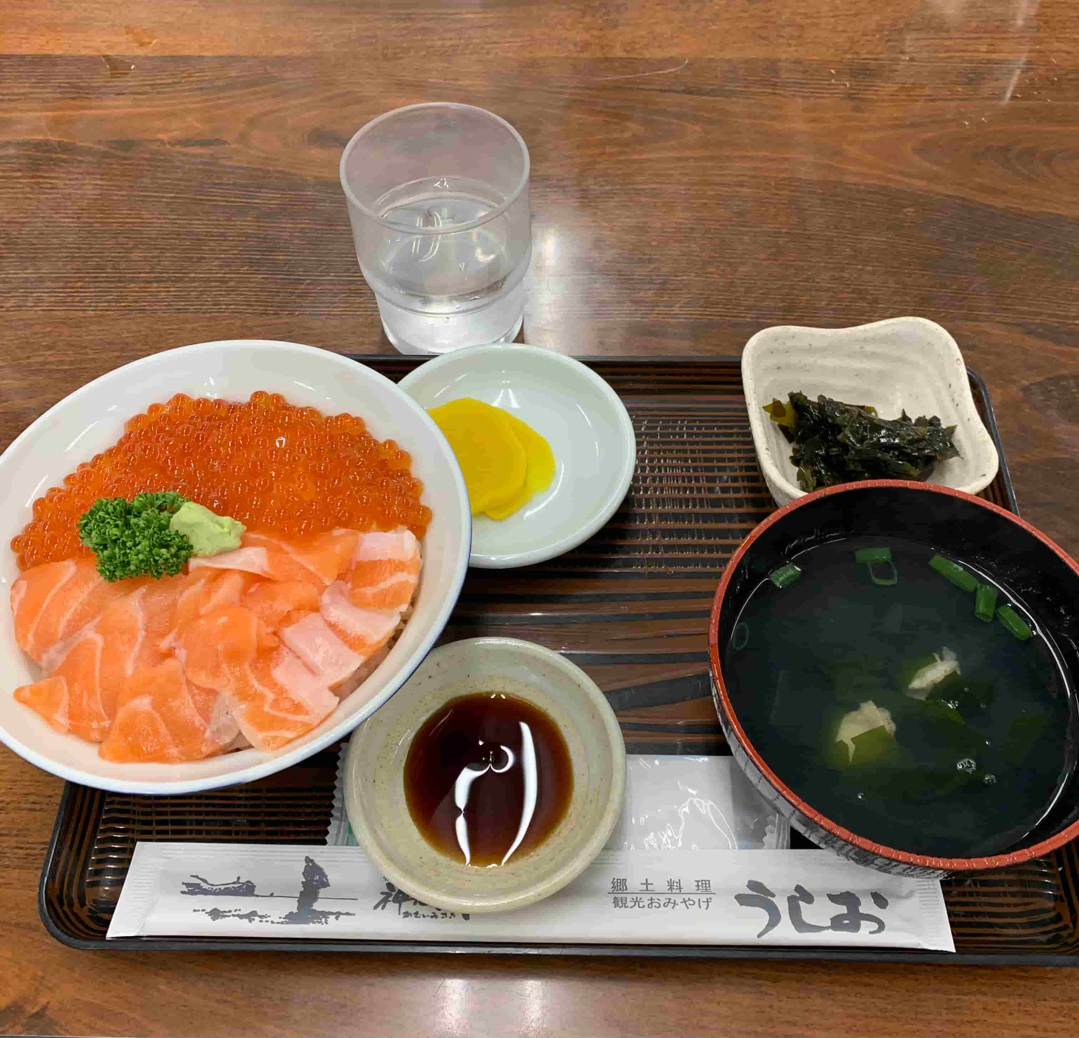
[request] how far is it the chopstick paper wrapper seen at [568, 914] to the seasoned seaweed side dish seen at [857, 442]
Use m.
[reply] about 0.172 m
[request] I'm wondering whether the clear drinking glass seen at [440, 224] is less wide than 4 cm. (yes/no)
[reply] no
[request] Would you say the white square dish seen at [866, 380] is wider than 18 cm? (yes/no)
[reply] no
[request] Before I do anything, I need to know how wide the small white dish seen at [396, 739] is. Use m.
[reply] about 0.081 m
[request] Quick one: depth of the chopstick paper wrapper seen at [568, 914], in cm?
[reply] about 27.7 cm
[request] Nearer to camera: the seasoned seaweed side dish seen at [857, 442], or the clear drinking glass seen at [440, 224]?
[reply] the seasoned seaweed side dish
